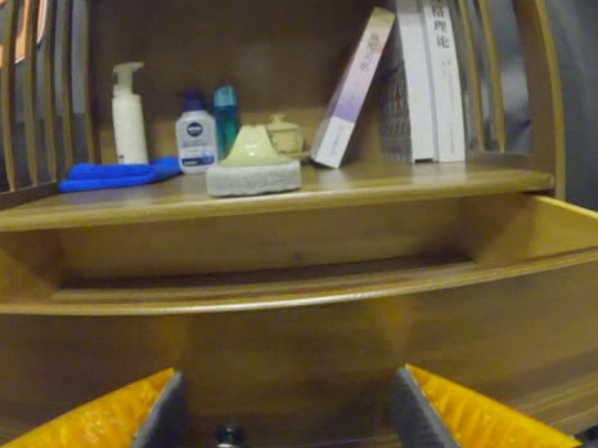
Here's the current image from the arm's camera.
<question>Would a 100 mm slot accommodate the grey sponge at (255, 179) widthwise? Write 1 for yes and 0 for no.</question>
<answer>1</answer>
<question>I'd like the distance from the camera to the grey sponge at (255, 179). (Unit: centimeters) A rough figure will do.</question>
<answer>31 cm</answer>
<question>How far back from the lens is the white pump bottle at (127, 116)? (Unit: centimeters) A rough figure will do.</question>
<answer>55 cm</answer>
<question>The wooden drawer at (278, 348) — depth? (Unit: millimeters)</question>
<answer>137 mm</answer>
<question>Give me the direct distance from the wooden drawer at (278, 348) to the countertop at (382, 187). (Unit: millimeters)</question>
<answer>211 mm</answer>
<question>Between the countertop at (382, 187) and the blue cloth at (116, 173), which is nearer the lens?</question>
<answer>the countertop</answer>
